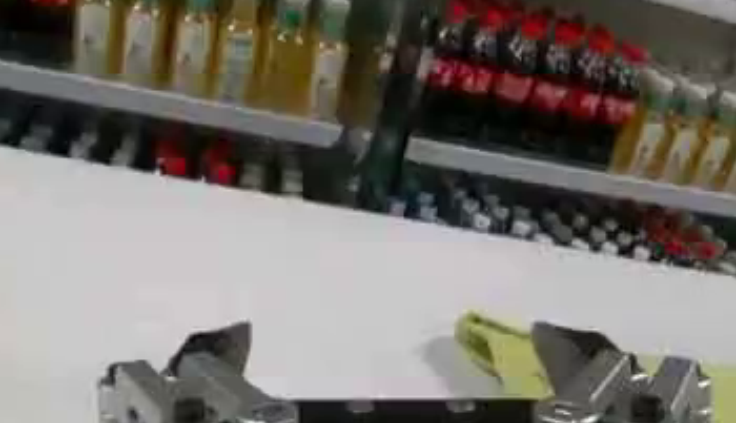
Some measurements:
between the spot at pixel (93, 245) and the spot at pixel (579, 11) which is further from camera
spot at pixel (579, 11)

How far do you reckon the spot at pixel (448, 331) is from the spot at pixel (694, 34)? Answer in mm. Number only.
1037

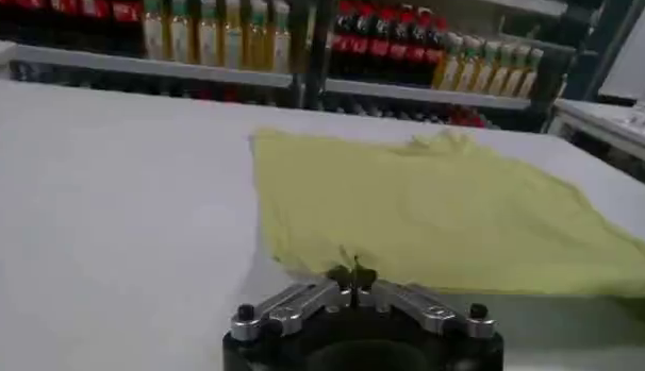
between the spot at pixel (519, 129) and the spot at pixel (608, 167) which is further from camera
spot at pixel (519, 129)

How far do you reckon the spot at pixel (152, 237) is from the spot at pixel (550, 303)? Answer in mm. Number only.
387

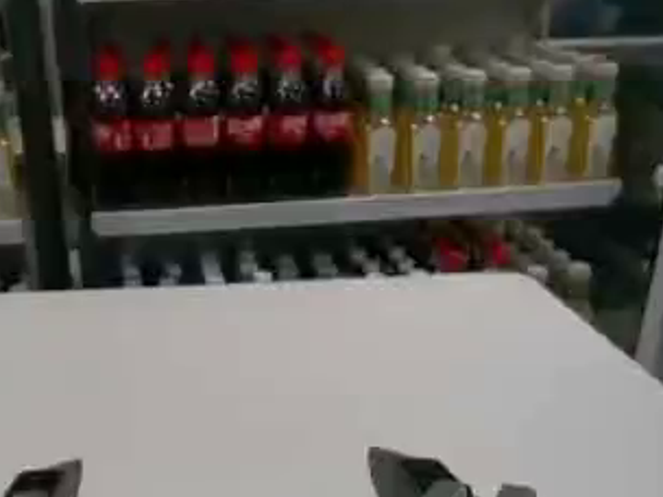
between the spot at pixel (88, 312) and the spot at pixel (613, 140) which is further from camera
spot at pixel (613, 140)

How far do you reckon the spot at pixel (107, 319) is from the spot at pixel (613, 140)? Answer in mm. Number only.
993

